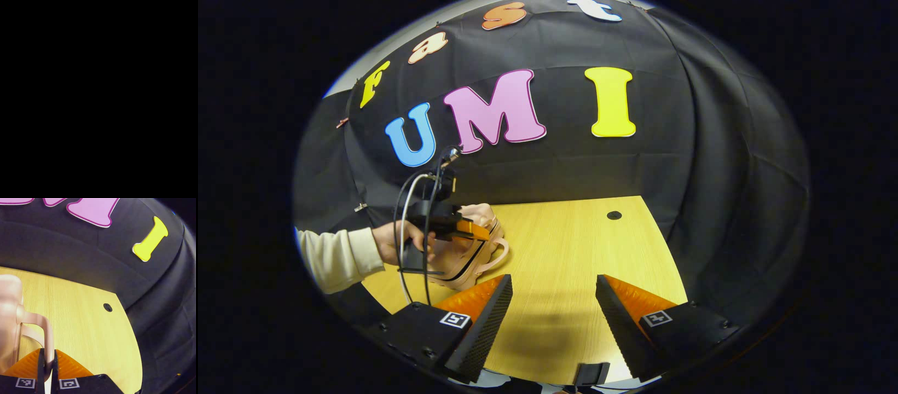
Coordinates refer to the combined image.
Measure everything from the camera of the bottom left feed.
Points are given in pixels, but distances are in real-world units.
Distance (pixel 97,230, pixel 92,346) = 45.5 centimeters.
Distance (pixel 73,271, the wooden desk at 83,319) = 23.3 centimeters.
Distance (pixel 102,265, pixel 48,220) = 29.6 centimeters.
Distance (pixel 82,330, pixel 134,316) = 63.5 centimeters.
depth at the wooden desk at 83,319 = 42.1 centimeters.
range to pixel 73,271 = 46.9 centimeters.
